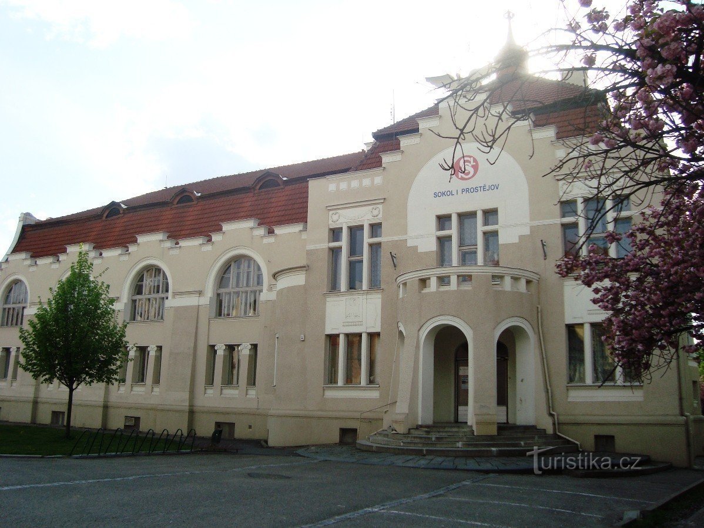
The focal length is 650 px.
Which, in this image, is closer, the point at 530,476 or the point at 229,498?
the point at 229,498

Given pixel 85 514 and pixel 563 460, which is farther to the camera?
pixel 563 460

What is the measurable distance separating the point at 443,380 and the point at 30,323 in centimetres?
1514

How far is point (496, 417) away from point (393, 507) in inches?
328

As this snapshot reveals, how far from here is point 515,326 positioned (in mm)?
18391

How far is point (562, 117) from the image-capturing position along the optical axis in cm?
2039

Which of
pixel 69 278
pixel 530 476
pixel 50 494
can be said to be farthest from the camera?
pixel 69 278

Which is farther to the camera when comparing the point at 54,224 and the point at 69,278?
the point at 54,224

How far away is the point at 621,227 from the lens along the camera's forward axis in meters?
18.5

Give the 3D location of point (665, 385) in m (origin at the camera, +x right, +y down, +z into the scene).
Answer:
(8.24, 3.20, 17.00)

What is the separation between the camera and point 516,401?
1842 cm

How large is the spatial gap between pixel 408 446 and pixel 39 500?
9.94 meters

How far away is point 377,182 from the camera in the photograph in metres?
22.3

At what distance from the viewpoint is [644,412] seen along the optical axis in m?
17.1

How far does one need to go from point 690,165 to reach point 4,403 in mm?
33102

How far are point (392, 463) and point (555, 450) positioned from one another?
4.46 meters

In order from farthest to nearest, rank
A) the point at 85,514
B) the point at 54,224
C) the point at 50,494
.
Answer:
the point at 54,224, the point at 50,494, the point at 85,514

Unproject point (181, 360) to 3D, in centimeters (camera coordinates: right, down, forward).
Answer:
(-705, 402, 2681)

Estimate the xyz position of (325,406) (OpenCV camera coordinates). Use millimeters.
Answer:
(-866, 4711, 21438)

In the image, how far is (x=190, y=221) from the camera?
29828mm

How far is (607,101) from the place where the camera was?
896 cm

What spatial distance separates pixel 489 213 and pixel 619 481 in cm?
969

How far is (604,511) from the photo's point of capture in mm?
9359
